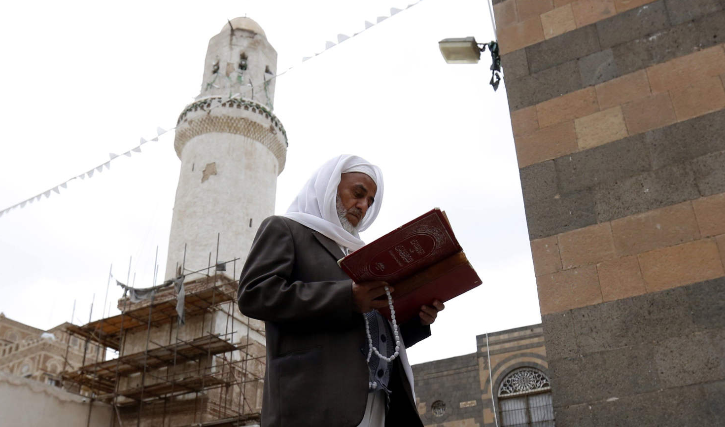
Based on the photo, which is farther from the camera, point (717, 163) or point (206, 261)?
point (206, 261)

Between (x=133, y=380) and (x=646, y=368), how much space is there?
1732cm

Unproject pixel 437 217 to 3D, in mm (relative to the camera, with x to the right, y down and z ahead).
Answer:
(273, 13, 2485)

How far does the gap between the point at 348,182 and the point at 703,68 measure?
2.53 m

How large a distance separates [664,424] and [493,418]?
1819 cm

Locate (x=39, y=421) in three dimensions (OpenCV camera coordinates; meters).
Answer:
(-7.43, 4.79, 15.83)

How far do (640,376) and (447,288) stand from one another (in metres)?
1.47

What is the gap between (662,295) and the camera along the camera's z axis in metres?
3.77

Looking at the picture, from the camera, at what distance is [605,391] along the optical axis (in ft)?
12.0

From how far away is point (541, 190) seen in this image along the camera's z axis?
4.37m

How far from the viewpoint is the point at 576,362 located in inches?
150

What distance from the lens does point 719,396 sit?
340 centimetres

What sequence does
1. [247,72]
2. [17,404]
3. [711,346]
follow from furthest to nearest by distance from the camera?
[247,72] > [17,404] > [711,346]

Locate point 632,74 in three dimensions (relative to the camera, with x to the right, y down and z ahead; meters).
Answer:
(1.75, -0.90, 4.44)

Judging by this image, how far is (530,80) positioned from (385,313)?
2.56 meters

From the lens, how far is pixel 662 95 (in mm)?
4283

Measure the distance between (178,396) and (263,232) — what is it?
1611cm

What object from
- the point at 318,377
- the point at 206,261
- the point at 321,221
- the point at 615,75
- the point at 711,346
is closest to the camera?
the point at 318,377

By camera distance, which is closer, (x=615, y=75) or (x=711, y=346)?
(x=711, y=346)

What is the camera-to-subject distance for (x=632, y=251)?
3.94m

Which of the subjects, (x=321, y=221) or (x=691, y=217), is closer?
(x=321, y=221)

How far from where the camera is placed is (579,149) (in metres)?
4.38

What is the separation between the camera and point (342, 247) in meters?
3.04
